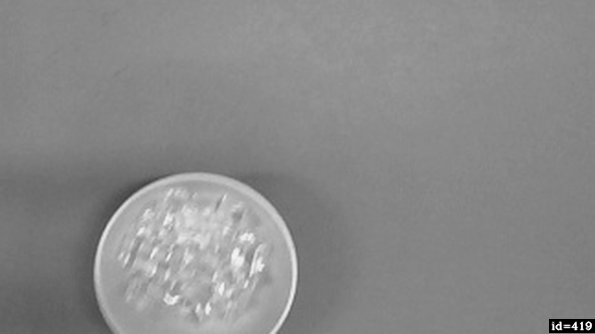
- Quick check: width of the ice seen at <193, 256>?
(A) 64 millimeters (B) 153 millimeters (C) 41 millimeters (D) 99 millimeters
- D
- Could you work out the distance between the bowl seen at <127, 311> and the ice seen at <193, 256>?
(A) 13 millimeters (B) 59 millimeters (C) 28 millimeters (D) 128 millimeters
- B
